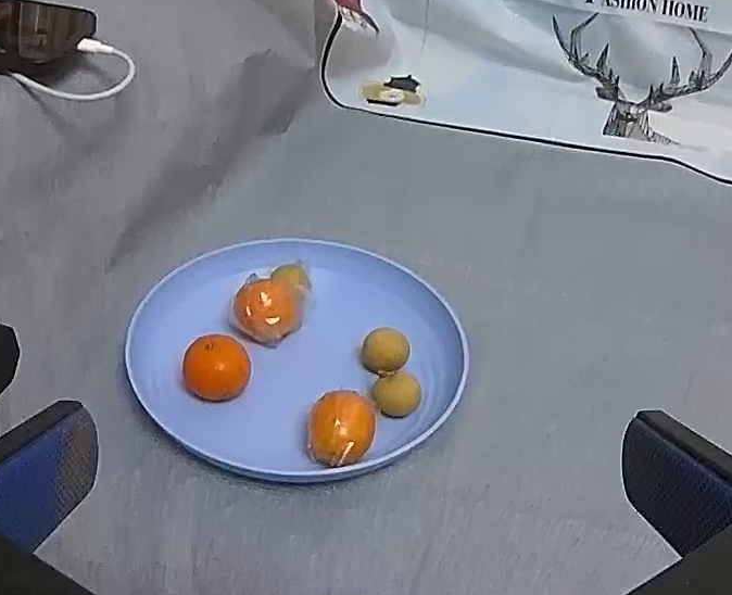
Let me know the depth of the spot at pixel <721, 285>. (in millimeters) 575 millimeters, roughly.
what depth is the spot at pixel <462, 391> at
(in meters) Maybe 0.489 meters.
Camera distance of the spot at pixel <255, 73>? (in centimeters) I'd say 61.7 centimeters.
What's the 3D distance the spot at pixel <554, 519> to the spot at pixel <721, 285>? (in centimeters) Looks like 26.3 centimeters.
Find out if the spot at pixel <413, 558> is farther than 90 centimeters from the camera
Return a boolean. false
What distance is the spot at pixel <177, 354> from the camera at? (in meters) 0.481 meters from the camera.
